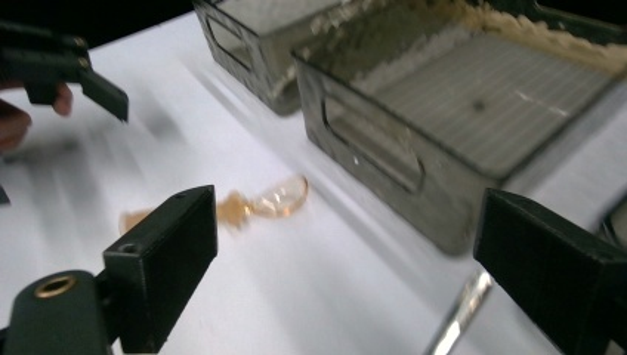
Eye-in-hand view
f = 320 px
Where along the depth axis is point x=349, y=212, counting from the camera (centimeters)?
About 22 centimeters
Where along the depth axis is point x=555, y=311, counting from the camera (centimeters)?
About 7 centimeters
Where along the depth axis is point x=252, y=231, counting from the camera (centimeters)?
About 22 centimeters
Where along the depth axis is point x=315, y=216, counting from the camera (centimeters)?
About 22 centimeters
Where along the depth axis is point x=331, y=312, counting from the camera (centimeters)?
About 18 centimeters
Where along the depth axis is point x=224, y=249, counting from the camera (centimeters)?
About 21 centimeters
